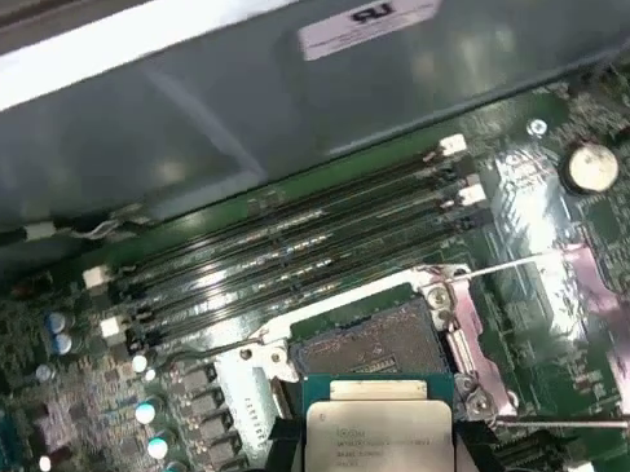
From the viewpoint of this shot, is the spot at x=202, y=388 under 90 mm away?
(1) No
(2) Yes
1
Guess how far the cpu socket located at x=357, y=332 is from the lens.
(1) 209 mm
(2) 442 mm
1
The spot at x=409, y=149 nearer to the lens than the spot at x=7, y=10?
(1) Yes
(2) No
2
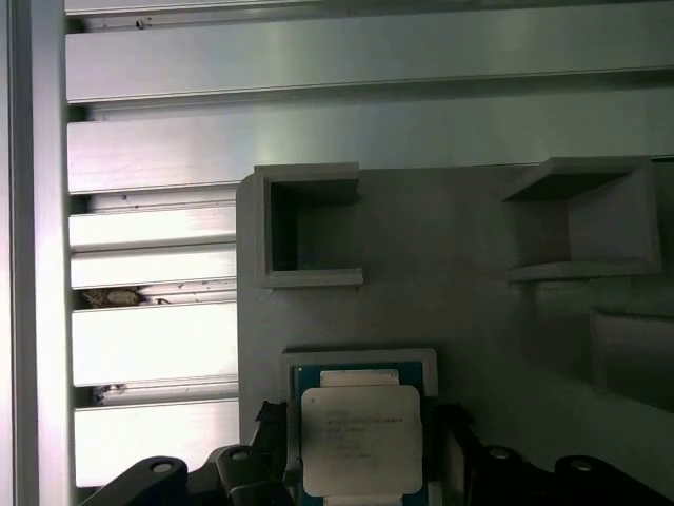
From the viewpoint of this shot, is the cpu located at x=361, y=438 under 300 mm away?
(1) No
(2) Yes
2
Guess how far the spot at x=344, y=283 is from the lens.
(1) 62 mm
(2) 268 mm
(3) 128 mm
3
